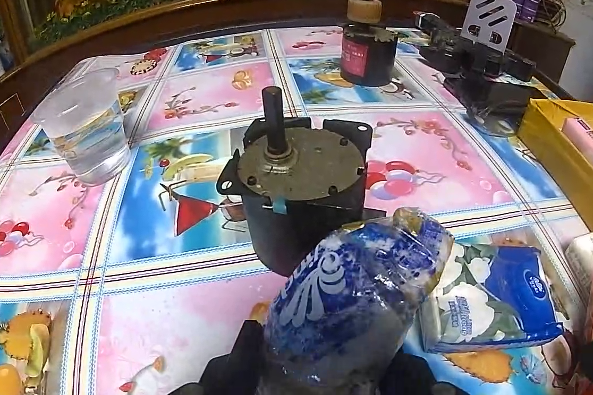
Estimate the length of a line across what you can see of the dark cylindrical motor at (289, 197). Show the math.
Real span ≈ 8.0 cm
Edge pixels: (260, 258), (329, 119)
Span in the image = √((329 - 260)² + (258 - 119)²) = 155 px
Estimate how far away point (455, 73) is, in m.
0.35
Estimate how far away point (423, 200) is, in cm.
20.7
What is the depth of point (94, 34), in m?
0.78
